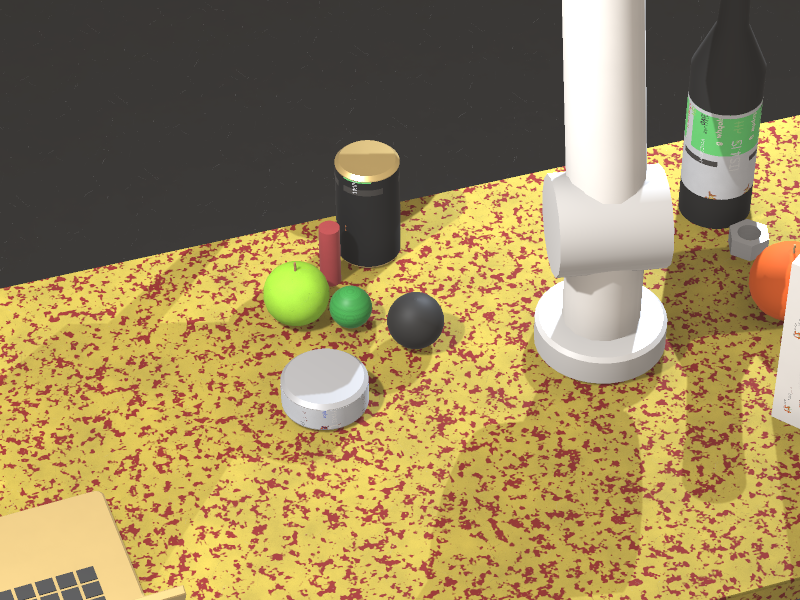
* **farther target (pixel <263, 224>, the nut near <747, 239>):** pixel <263, 224>
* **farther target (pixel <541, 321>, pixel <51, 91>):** pixel <51, 91>
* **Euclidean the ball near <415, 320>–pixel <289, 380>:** 0.14 m
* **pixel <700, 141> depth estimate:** 2.45 m
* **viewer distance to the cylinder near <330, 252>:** 2.42 m
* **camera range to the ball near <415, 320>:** 2.35 m
